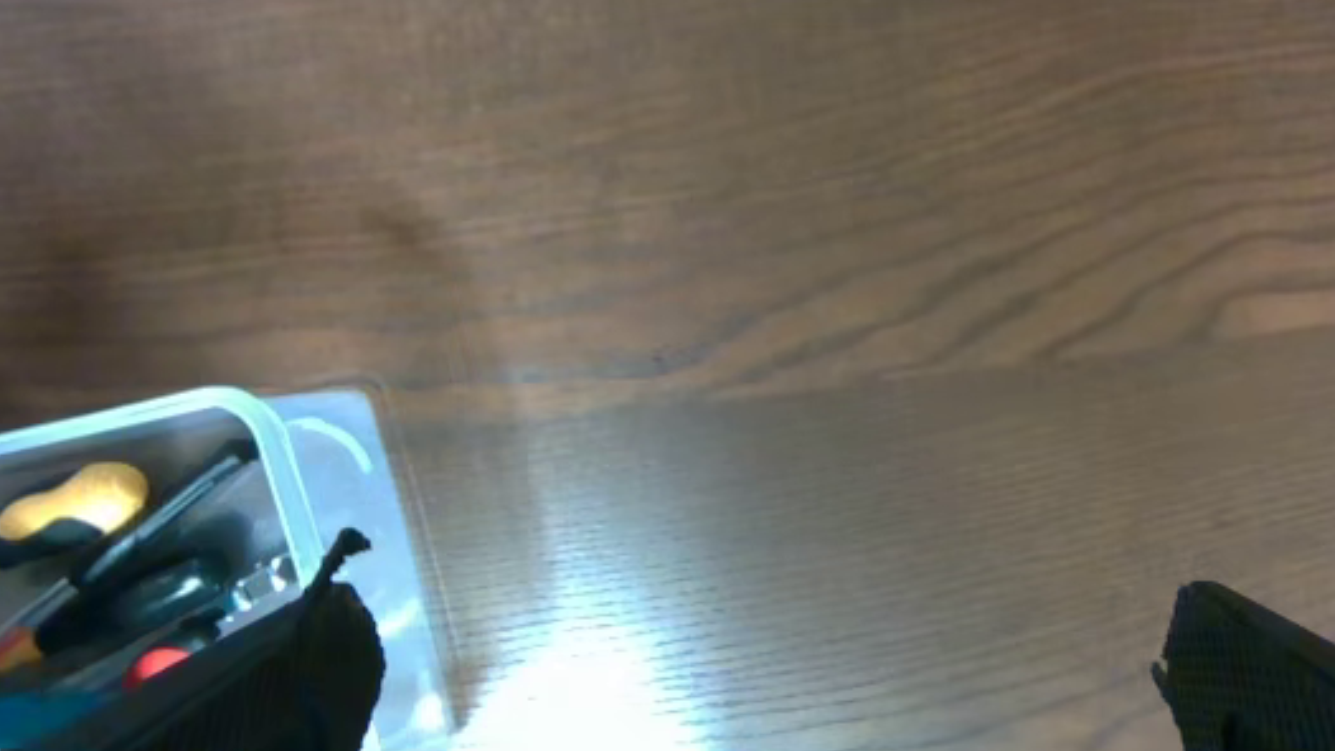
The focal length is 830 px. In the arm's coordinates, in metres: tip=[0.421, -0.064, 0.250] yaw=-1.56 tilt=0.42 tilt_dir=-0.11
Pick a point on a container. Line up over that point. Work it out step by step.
Container: at (318, 490)
Spot straight below the gripper: (736, 423)
Offset right in the picture: about -0.178 m
Offset up in the picture: about -0.030 m
Picture right, in the arm's axes = (cos(yaw), sin(yaw)) = (cos(-1.56), sin(-1.56)) = (0.011, -1.000)
Picture up, in the arm's axes = (-sin(yaw), cos(yaw)) = (1.000, 0.011)
Move = offset right * picture right + offset up * picture up = -0.178 * (0.011, -1.000) + (-0.030) * (1.000, 0.011) = (-0.032, 0.178) m
Goal = tip + move = (0.421, -0.064) + (-0.032, 0.178) = (0.389, 0.114) m
Distance to move = sqrt((-0.032)^2 + 0.178^2) = 0.181 m
Lined up before the move (within 0.02 m)? 0.181 >= 0.02, so no
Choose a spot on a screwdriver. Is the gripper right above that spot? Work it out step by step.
Screwdriver: at (57, 518)
Spot straight below the gripper: (736, 423)
Offset right in the picture: about -0.262 m
Offset up in the picture: about -0.034 m
Picture right, in the arm's axes = (cos(yaw), sin(yaw)) = (cos(-1.56), sin(-1.56)) = (0.011, -1.000)
Picture up, in the arm's axes = (-sin(yaw), cos(yaw)) = (1.000, 0.011)
Move = offset right * picture right + offset up * picture up = -0.262 * (0.011, -1.000) + (-0.034) * (1.000, 0.011) = (-0.037, 0.262) m
Goal = tip + move = (0.421, -0.064) + (-0.037, 0.262) = (0.384, 0.198) m
Distance to move = sqrt((-0.037)^2 + 0.262^2) = 0.265 m
Lined up (within 0.02 m)? 0.265 >= 0.02, so no
